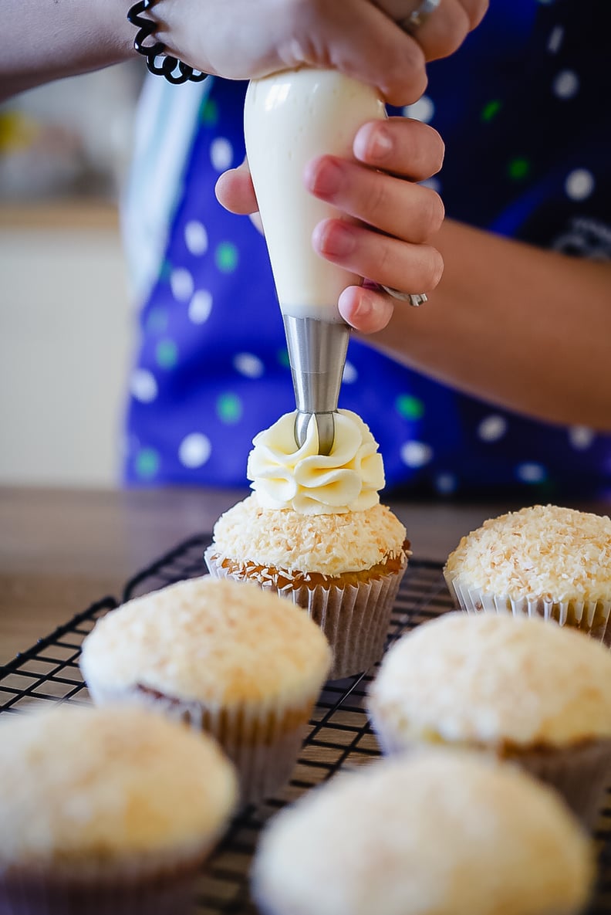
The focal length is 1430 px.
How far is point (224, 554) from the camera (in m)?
0.52
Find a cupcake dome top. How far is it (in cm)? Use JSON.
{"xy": [208, 645], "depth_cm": 41.7}
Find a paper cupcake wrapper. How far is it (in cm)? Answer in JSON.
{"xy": [236, 735], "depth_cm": 41.9}
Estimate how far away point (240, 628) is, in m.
0.42
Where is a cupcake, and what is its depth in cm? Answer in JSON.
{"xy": [319, 534], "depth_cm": 51.0}
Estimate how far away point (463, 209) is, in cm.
69.0
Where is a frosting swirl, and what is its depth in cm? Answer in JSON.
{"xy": [318, 470], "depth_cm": 51.7}
